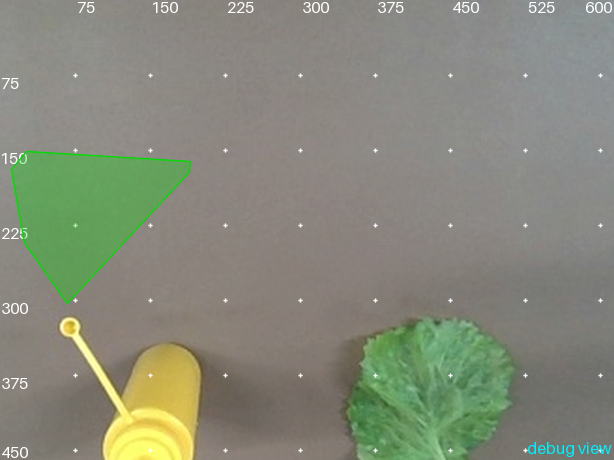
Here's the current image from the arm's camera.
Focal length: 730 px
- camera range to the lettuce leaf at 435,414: 0.50 m
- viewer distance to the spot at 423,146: 0.51 m
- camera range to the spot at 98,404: 0.50 m
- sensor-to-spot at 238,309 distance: 0.50 m
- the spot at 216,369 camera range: 0.50 m
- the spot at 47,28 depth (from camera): 0.47 m
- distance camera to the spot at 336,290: 0.51 m
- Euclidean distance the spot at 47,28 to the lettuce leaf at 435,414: 0.37 m
